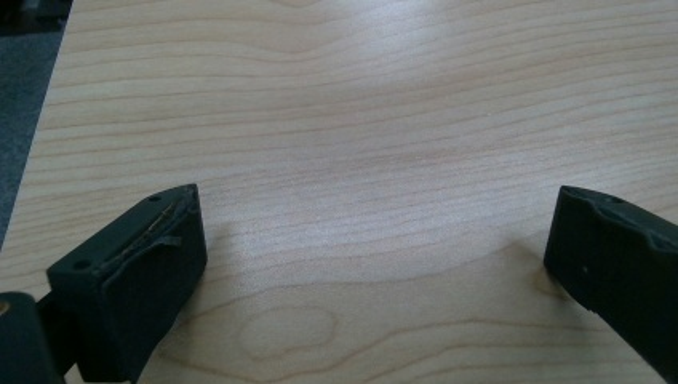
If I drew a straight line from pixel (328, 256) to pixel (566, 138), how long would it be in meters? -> Around 0.09 m.
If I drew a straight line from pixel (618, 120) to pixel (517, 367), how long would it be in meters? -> Around 0.09 m.
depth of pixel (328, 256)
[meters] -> Around 0.10 m.
